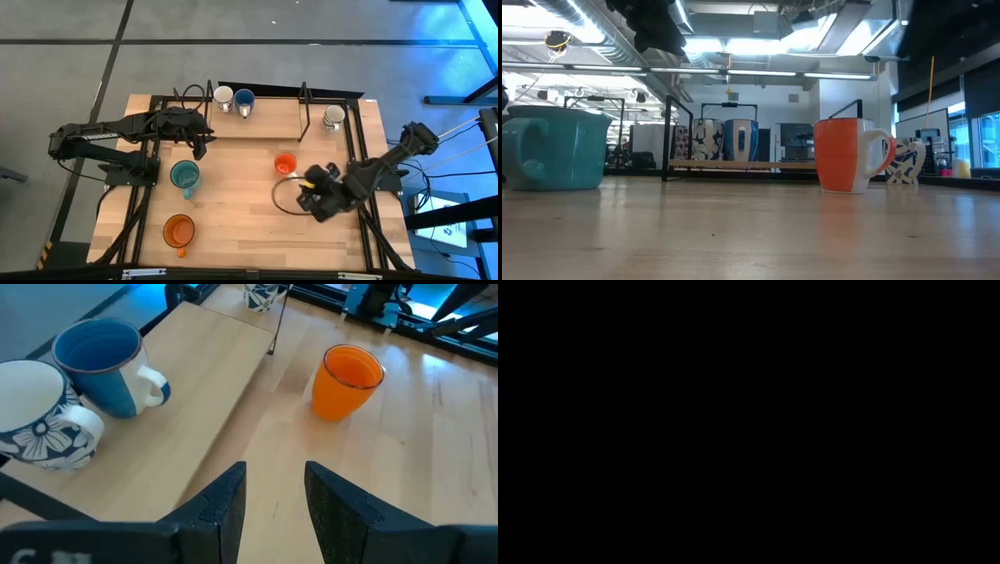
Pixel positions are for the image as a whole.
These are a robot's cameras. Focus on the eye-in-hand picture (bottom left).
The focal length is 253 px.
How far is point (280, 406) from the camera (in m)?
0.436
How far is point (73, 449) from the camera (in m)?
0.257
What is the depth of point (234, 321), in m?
0.471
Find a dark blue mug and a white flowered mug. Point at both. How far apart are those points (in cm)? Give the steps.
Dark blue mug: at (105, 373), depth ≈ 24.9 cm
White flowered mug: at (35, 412), depth ≈ 22.2 cm
Difference across the image ≈ 6.2 cm
Depth difference = 24.9 - 22.2 = 2.7 cm
Total distance = sqrt(difference across the image^2 + depth difference^2) = sqrt(6.2^2 + 2.7^2) = 6.8 cm
